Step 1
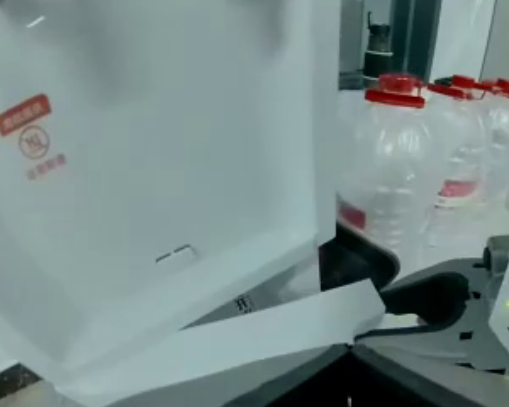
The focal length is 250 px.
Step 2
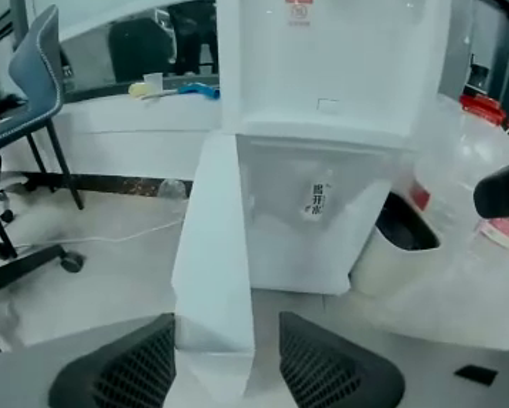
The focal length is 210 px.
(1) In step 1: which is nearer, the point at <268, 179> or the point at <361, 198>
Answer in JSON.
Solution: {"value": "point at <268, 179>"}
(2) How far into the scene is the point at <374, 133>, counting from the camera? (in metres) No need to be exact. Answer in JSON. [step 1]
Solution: {"value_m": 0.46}
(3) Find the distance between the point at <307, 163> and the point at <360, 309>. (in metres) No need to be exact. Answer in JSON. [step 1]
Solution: {"value_m": 0.13}
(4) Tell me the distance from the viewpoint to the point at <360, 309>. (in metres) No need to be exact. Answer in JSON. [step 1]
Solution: {"value_m": 0.19}
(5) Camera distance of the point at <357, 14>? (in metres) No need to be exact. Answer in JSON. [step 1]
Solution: {"value_m": 0.95}
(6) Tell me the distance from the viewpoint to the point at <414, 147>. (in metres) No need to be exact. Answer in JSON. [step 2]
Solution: {"value_m": 0.28}
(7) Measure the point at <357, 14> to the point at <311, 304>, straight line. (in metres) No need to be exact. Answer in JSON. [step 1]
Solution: {"value_m": 1.26}
